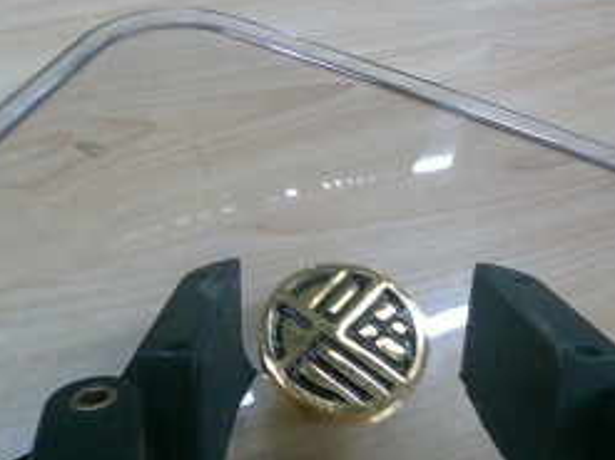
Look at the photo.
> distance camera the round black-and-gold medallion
~10.3 cm
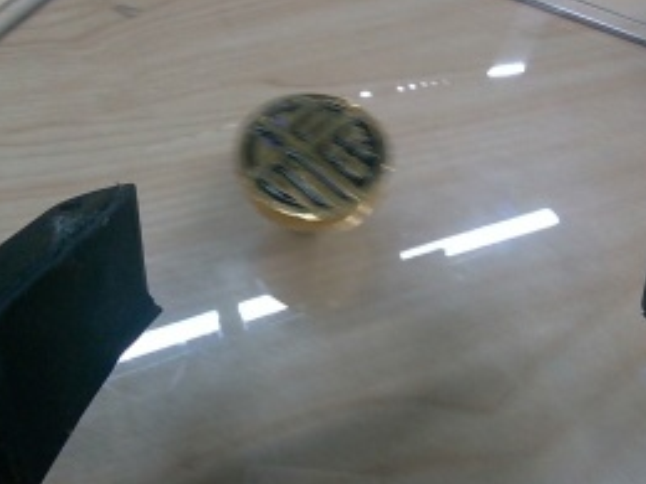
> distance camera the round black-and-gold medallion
~11.3 cm
